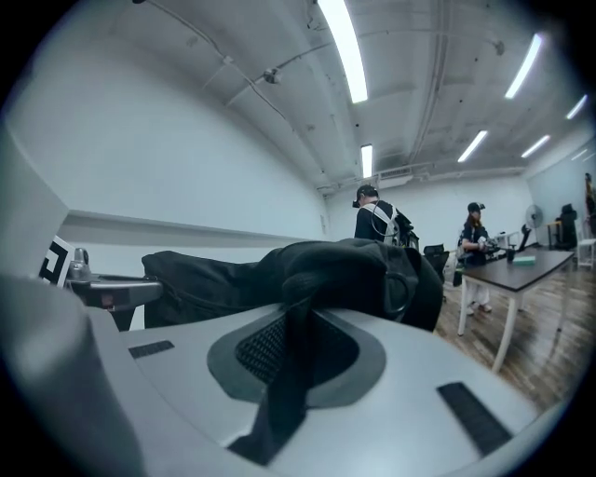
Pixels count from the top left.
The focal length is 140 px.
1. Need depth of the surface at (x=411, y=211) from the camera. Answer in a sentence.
Measured from the camera, the surface at (x=411, y=211) is 10.4 ft away.
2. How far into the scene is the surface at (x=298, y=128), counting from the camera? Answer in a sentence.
In camera coordinates, the surface at (x=298, y=128) has a depth of 6.6 ft.
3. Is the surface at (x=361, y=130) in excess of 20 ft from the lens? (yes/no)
No.
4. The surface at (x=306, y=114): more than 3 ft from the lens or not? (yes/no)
Yes.
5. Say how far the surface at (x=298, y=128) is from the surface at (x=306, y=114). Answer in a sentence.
A straight line from the surface at (x=298, y=128) to the surface at (x=306, y=114) would be 1.0 ft long.
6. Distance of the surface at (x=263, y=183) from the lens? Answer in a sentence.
In camera coordinates, the surface at (x=263, y=183) has a depth of 5.7 ft.
